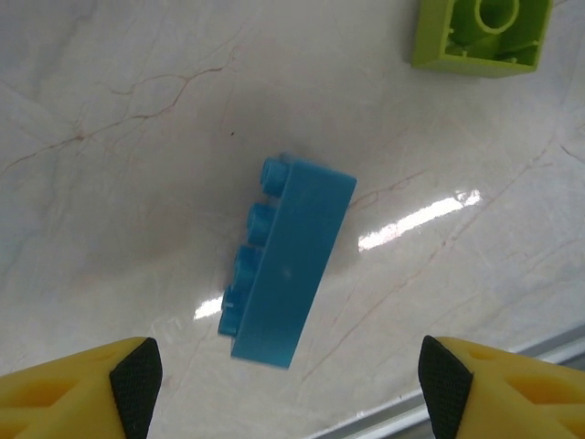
If the blue lego near (x=293, y=230) and the lime green brick near (x=462, y=29) were swept leftward together in the camera's view, which of the blue lego near (x=293, y=230) or the lime green brick near (x=462, y=29) would be at the back, liable to be bumped from behind?
Answer:
the lime green brick
Suppose you trimmed away the right half of the picture. Would most of the lime green brick near (x=462, y=29) remain?
Answer:
no
